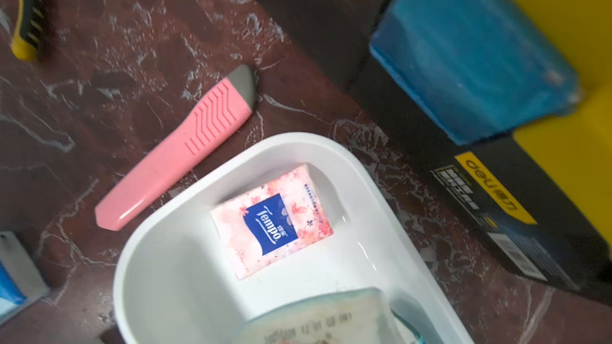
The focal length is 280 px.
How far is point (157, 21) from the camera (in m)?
0.229
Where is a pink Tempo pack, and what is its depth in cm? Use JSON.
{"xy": [272, 220], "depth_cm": 19.7}
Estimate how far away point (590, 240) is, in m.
0.119
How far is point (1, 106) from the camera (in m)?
0.217
